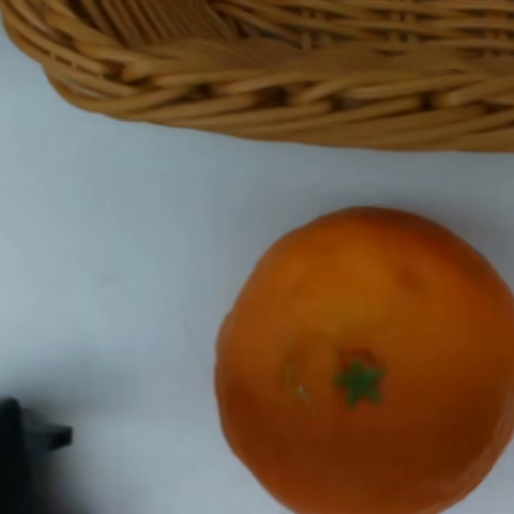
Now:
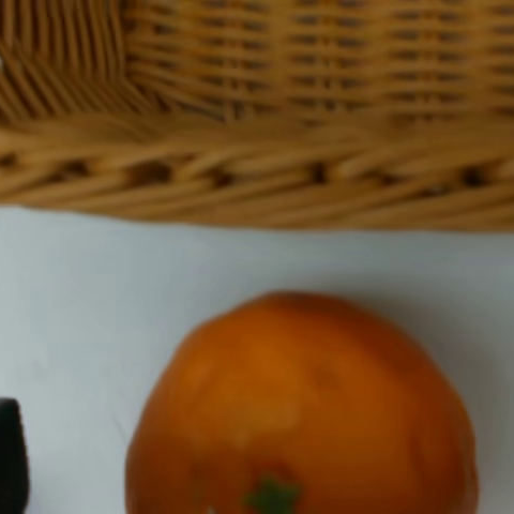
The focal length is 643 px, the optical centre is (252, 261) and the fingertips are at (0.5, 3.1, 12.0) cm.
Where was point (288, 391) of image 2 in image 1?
[376, 290]
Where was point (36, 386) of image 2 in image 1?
[111, 293]
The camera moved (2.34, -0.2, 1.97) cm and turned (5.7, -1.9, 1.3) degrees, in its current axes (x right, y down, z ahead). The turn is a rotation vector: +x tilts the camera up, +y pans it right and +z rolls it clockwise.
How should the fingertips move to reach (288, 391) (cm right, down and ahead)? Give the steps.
In image 1: (376, 290)
Lens distortion: small
With the camera's turn undone = (376, 290) rotated by (-5.7, 1.9, -1.3) degrees = (401, 352)
Shift in x = 401 - 288 = 113 px
Pixels from centre = 401 - 252 = 149 px
Depth = (focal length * move right - pixels from centre * move ahead) / shift = (643 * 2.34 - 149 * 1.97) / 113 = (1504.62 - 293.53) / 113 = 1211.09 / 113 = 10.7 cm
Right of the camera = (x - centre x) * depth / focal length = (288 - 252) * 10.7 / 643 = 0.6 cm
Down from the camera = (y - centre y) * depth / focal length = (391 - 261) * 10.7 / 643 = 2.2 cm
From the fingertips = (right, down, depth) - fingertips = (0.6, 2.2, 10.7) - (0.5, 3.1, 12.0) = (0.1, -0.9, -1.3) cm
Is that point where the fingertips would close? maybe
